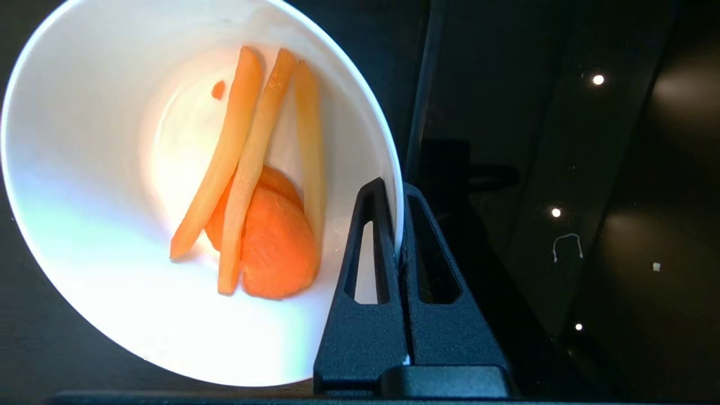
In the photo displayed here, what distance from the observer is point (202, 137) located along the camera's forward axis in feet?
0.535

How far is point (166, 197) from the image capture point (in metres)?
0.165

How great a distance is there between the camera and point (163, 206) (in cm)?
16.5

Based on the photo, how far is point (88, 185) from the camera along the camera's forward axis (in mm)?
138

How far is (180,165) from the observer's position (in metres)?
0.165

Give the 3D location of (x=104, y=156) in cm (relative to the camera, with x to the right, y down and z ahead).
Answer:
(-10.3, -1.9, 14.3)

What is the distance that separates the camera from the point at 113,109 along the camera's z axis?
138 millimetres

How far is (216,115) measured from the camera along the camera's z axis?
159mm

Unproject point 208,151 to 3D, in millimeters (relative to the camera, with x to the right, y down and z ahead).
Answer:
(-71, -24, 165)

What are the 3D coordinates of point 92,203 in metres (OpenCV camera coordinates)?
(-0.106, 0.000, 0.140)

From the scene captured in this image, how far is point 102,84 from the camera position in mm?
128

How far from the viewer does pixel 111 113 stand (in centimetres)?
13.8
